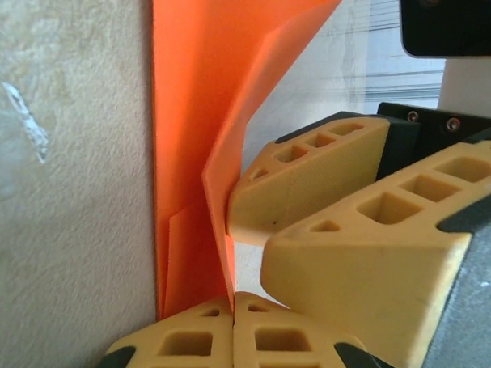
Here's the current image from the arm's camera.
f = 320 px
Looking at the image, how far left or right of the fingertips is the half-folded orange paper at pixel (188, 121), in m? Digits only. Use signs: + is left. +0.011
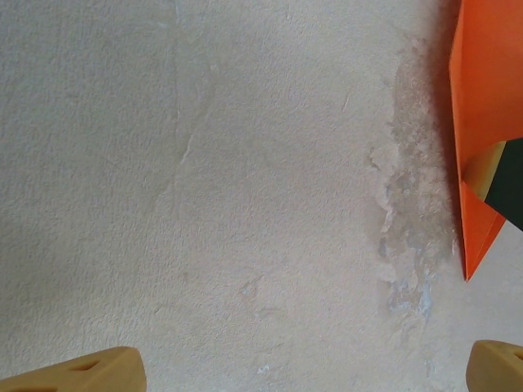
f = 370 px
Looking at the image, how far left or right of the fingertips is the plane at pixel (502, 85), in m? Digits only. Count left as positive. -0.131
